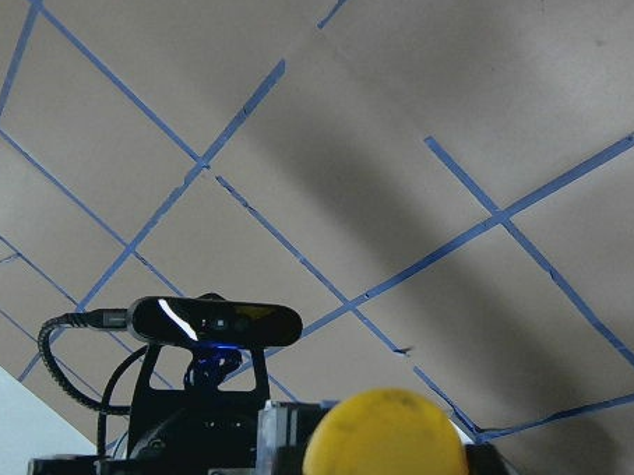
[request] Range to the surface at 390,130? Round it. Answer in a sentence.
[reply] From the lens, the surface at 390,130 is about 23 inches away.
[request] Range to the surface at 256,433? Round it. Answer in a sentence.
[reply] From the lens, the surface at 256,433 is about 11 inches away.
[request] Range to the surface at 293,472? Round it. Answer in a sentence.
[reply] From the lens, the surface at 293,472 is about 6 inches away.
[request] Range to the surface at 10,428? Round it. Answer in a sentence.
[reply] From the lens, the surface at 10,428 is about 56 inches away.
